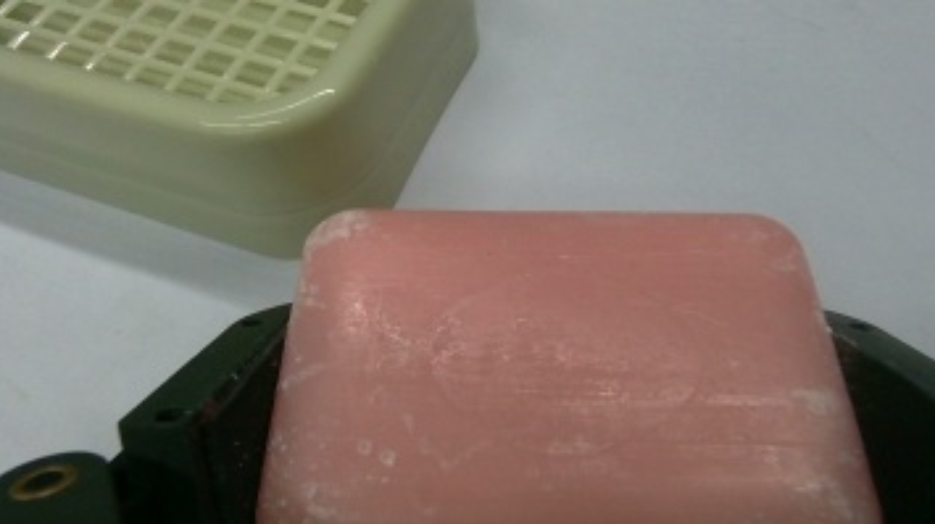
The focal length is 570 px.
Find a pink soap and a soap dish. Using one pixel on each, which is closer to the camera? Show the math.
Pink soap: pixel (564, 419), depth: about 6.4 cm
Soap dish: pixel (227, 114), depth: about 9.0 cm
Depths: 6.4 < 9.0
Answer: pink soap
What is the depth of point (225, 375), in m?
0.070
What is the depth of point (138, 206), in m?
0.117
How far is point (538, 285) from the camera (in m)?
0.072
